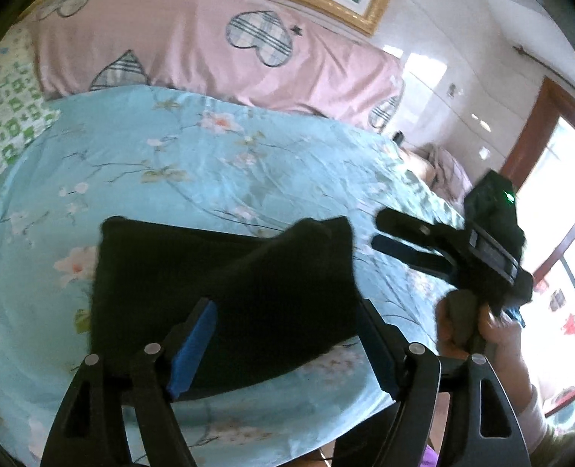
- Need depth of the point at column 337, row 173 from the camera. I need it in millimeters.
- Around 490 millimetres.
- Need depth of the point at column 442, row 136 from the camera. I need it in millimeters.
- Around 1393 millimetres.
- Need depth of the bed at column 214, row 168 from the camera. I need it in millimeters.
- Around 380 millimetres.
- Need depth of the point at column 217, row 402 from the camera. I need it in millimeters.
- Around 152 millimetres.
